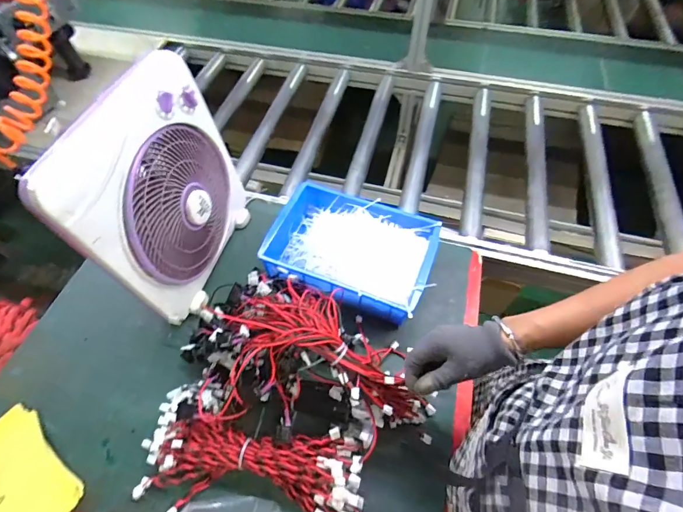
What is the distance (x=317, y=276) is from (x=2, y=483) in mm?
550

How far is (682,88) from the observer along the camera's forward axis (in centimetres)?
129.6

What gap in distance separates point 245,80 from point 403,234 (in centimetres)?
84.3

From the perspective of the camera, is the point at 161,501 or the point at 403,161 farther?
the point at 403,161

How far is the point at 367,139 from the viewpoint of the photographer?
1.050 meters

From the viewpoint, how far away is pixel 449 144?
2.059 metres

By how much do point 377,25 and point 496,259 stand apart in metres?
1.099

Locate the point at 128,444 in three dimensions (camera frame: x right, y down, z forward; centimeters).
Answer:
(-33.8, 29.7, 58.2)

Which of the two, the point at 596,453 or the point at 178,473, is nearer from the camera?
the point at 596,453

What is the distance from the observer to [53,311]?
709 millimetres

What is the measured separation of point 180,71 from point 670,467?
684 millimetres

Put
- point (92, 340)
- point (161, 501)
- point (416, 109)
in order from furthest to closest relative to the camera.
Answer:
1. point (416, 109)
2. point (92, 340)
3. point (161, 501)

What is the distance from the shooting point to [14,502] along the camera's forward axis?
0.519 metres

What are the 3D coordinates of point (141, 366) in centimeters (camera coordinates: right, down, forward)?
(-35.9, 19.7, 65.7)

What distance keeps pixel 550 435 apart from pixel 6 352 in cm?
110.1

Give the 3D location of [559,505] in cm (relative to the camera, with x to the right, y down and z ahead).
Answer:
(14.3, 16.4, 25.2)

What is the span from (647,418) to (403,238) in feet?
1.772

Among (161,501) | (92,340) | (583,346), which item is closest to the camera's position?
(583,346)

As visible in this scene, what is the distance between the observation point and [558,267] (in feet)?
2.623

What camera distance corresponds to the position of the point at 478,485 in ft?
1.274

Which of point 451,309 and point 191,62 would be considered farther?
point 191,62

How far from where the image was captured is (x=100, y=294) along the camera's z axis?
0.711m

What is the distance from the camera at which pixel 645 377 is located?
0.749 ft
